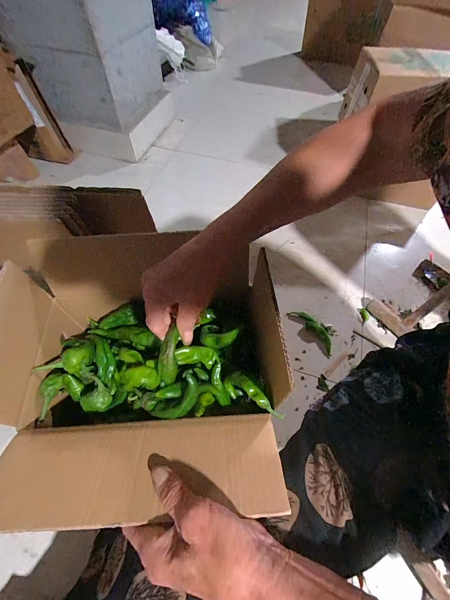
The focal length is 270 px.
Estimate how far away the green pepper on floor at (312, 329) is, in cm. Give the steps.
Opposite edges: (288, 312), (331, 356)
Physical size ≈ 16.0 cm
Size in the image = √((331 - 288)² + (356 - 312)²) = 62 px
Distance = focal length × physical size / size in the image = 270 × 16.0 / 62 = 69.7 cm
